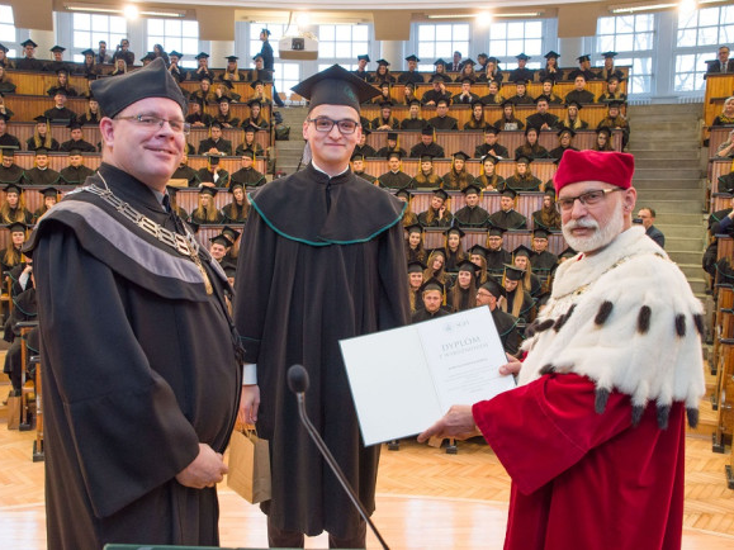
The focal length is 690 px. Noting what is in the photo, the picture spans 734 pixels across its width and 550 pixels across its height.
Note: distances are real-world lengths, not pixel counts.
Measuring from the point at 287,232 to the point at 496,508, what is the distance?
257 cm

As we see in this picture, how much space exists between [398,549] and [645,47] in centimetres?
1723

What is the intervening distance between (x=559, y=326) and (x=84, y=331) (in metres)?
1.18

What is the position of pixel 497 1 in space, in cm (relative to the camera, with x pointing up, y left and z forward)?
(624, -298, 1567)

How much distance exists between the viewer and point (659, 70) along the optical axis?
56.6 feet

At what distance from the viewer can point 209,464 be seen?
1724 millimetres

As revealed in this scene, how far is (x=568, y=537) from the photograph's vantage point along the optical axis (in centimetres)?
176

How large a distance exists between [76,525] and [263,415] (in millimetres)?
860

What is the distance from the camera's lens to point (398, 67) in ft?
57.9

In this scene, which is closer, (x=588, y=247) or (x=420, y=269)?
(x=588, y=247)

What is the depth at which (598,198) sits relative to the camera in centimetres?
184

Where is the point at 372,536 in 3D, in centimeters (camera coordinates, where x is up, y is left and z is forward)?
(-137, -3, 361)

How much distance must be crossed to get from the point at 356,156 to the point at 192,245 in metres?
9.44

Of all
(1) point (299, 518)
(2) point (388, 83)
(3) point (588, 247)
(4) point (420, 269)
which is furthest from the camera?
(2) point (388, 83)

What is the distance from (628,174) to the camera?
6.09 feet

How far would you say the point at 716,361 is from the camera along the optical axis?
23.3ft

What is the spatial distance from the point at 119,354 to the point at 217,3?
1618 centimetres

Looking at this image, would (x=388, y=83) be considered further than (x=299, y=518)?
Yes

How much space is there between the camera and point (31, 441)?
5.76 m

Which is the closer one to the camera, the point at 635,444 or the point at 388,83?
the point at 635,444

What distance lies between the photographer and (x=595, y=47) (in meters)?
17.6

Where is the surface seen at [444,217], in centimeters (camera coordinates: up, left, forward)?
(84, -112, 997)

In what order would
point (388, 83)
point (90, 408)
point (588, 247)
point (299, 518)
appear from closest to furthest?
point (90, 408), point (588, 247), point (299, 518), point (388, 83)
